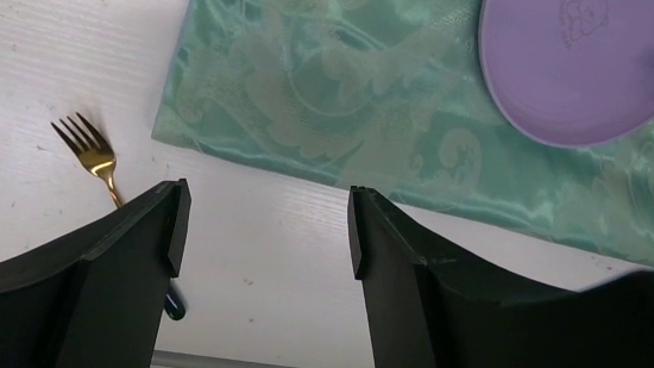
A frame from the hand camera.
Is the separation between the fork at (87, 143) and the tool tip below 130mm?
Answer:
No
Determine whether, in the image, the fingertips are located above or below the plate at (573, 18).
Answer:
Below
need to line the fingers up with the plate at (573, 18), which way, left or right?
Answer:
right
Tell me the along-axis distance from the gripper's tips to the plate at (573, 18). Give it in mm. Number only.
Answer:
210
